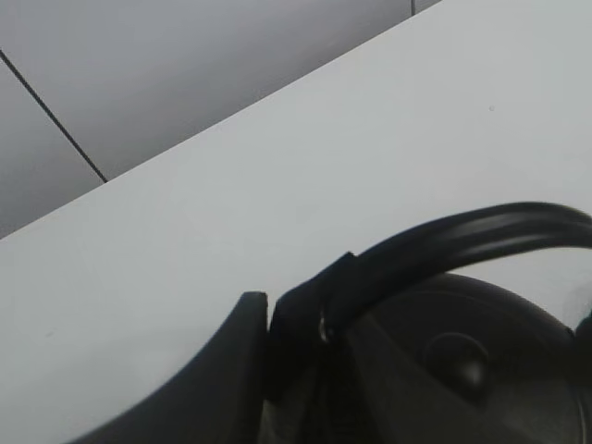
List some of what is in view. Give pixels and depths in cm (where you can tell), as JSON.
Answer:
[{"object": "handle", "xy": [462, 236], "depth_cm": 8.6}, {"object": "lid", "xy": [462, 362]}]

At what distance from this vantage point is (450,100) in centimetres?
37.3

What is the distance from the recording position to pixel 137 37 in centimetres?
39.9

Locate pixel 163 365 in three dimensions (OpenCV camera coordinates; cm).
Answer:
(-8.3, 10.3, 29.0)

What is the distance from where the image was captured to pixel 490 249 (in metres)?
0.086

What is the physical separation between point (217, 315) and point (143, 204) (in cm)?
13.9

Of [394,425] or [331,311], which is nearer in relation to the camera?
[394,425]

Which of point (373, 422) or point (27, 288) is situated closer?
point (373, 422)

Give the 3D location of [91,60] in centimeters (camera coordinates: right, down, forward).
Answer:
(-17.4, -12.1, 39.4)

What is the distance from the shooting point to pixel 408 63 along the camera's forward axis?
0.418 m

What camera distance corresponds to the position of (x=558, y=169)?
0.305 metres

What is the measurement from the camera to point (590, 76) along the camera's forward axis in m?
0.349

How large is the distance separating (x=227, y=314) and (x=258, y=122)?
18.9 centimetres

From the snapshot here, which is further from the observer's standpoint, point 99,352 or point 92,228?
point 92,228

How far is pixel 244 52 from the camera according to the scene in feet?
1.493

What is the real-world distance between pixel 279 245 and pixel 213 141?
144mm

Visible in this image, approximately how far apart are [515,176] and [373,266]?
0.258 m

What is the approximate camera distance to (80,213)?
40.6 cm
